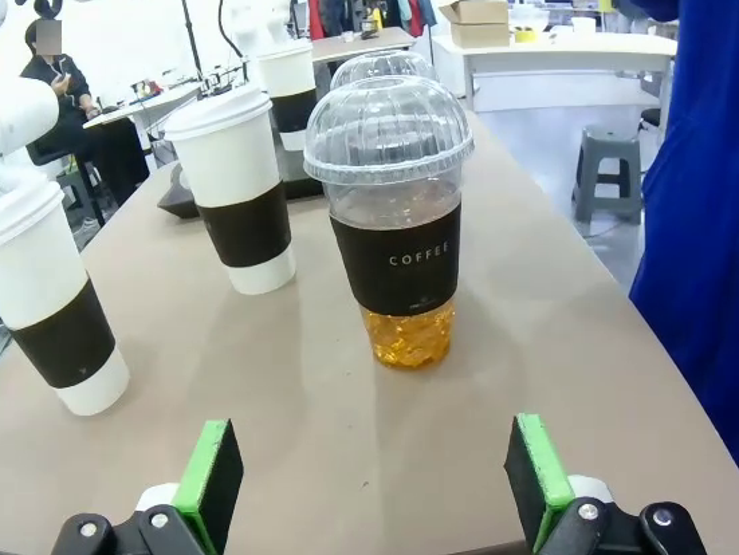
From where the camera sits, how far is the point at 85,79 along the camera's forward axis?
96.35 inches

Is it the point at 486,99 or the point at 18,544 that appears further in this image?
the point at 486,99

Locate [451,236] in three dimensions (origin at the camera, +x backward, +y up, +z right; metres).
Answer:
(-0.262, 0.022, 0.045)

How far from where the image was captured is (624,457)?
22.7cm

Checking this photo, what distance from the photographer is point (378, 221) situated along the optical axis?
24.1 cm

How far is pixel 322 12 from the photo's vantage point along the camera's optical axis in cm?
377.3

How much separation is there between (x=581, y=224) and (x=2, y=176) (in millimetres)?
2232

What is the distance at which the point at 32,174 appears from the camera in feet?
2.300

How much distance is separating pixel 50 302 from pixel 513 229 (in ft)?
1.297

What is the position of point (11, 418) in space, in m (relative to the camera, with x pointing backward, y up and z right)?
(-0.323, -0.118, -0.307)

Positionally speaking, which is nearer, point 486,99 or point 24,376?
point 24,376

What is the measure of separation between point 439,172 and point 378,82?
0.063 meters

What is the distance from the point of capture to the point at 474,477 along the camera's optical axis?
0.780 ft

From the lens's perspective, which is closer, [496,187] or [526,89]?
[496,187]

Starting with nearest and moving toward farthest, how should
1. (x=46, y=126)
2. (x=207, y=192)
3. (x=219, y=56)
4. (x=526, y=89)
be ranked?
(x=207, y=192), (x=46, y=126), (x=219, y=56), (x=526, y=89)

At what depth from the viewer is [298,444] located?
0.904 ft

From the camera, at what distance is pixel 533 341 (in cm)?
31.9

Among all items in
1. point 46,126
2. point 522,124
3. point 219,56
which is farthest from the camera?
point 522,124

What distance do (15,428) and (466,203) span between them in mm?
491

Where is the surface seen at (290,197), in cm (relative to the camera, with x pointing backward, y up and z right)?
(-59.3, 9.9, -9.8)

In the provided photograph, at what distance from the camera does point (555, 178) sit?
2676mm

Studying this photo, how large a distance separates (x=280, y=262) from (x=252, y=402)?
0.471 ft

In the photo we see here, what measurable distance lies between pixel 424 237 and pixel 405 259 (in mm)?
15
